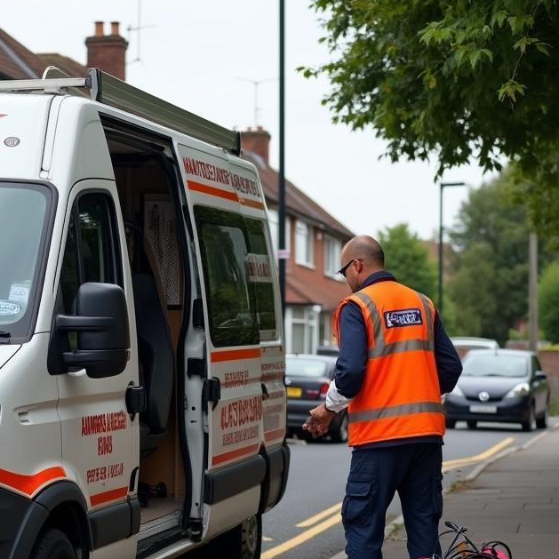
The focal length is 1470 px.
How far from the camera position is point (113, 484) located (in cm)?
674

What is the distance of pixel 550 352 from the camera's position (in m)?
45.5

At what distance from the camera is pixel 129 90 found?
25.0ft

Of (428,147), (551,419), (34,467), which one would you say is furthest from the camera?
(551,419)

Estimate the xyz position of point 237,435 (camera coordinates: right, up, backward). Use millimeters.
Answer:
(-248, -929, -8732)

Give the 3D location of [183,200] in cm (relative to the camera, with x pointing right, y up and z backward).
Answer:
(-53, 44, -813)

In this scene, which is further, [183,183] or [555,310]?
[555,310]

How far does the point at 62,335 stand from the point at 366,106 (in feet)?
29.7

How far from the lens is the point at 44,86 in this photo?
6.90 meters

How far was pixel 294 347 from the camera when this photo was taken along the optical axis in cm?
5326

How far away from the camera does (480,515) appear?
13.7m

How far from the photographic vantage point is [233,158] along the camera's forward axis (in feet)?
31.6

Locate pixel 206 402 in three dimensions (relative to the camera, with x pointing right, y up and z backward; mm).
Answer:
(-400, -674, -8079)

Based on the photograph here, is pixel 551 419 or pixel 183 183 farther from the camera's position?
pixel 551 419

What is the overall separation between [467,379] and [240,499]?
21609 millimetres

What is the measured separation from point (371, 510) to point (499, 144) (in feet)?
24.7

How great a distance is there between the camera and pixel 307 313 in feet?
177

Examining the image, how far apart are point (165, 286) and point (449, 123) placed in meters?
5.03

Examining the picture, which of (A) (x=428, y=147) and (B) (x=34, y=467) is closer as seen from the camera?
(B) (x=34, y=467)

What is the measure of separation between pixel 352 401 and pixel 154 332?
1410mm

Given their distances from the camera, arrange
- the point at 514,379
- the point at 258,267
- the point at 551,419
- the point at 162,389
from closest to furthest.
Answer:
the point at 162,389, the point at 258,267, the point at 514,379, the point at 551,419

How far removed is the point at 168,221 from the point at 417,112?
194 inches

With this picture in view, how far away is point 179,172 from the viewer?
8.09m
